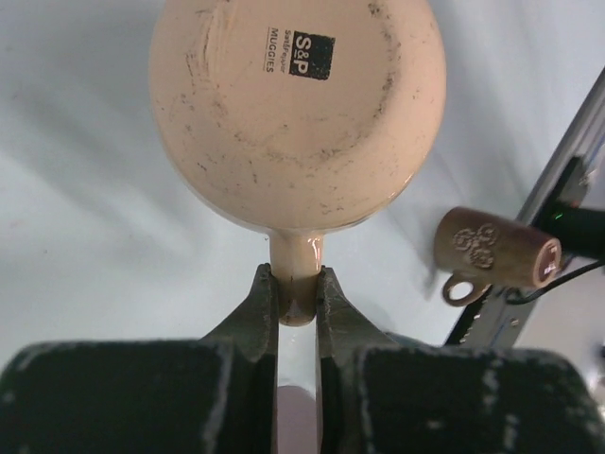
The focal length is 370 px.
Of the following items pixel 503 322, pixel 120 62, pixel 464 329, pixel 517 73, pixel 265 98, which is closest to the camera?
pixel 265 98

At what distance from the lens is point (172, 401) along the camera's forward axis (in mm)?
32

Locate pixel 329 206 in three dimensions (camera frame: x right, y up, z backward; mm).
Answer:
(6, 6, -101)

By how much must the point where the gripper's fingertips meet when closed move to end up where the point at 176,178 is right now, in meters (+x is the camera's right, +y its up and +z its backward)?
(-0.069, 0.046, -0.052)

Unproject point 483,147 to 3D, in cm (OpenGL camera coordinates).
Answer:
(17.6, 8.2, -36.3)

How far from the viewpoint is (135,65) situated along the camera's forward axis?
7.05 inches

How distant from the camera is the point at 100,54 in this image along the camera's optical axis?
17.0 cm

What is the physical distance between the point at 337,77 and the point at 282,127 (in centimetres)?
1.9

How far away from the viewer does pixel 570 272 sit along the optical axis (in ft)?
1.595

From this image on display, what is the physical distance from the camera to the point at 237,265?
9.19 inches

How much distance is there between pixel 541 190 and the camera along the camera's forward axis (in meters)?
0.447

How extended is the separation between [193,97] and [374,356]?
0.269ft

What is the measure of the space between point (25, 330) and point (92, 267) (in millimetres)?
41

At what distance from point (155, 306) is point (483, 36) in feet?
1.140

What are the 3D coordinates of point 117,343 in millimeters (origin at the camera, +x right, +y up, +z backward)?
(-18, -11, -35)

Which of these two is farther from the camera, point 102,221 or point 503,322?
point 503,322

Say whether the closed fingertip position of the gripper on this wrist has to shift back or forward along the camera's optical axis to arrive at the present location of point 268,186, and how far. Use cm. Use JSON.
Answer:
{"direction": "back", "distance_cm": 5.2}

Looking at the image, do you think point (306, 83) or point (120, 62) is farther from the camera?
point (120, 62)

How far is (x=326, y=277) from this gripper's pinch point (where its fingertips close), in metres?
0.028

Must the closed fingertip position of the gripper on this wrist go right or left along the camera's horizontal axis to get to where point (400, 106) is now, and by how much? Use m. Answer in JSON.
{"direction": "right", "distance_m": 0.027}

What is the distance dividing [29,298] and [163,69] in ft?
0.470

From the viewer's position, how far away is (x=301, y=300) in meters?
0.105

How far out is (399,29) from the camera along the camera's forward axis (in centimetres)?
9.6

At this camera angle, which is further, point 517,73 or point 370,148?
point 517,73

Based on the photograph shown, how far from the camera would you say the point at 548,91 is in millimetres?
415

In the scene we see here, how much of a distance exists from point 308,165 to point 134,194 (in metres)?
0.130

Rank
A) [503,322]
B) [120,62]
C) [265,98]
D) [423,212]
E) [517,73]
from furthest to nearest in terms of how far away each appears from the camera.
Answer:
[503,322], [517,73], [423,212], [120,62], [265,98]
